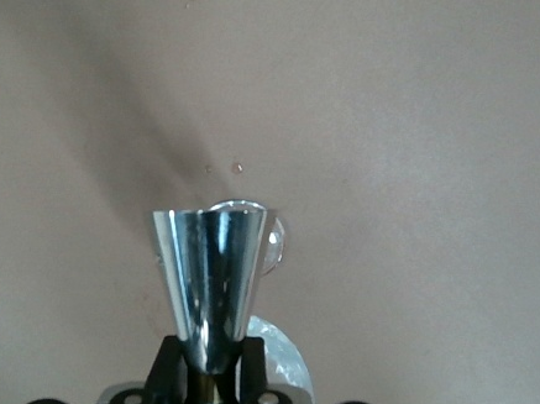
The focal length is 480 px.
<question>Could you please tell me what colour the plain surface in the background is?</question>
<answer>Greyish beige</answer>
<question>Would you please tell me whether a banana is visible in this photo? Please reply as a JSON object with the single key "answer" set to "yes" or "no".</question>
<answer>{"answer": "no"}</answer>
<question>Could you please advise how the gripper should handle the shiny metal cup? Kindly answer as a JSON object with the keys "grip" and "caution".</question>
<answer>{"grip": "Hold it firmly but gently around its narrow part", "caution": "Keep it upright in case it has liquid inside, as smooth metal can slip"}</answer>
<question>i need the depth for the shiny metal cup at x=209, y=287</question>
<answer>I'd say 5.4 inches.</answer>
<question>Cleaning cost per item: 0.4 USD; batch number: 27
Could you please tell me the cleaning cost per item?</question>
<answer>0.4 USD</answer>
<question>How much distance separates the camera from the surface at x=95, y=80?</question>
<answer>11.6 inches.</answer>
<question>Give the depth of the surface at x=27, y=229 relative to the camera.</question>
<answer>The camera is 13.5 inches from the surface at x=27, y=229.</answer>
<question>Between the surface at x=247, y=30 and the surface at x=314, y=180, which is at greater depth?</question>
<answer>The surface at x=314, y=180 is farther.</answer>
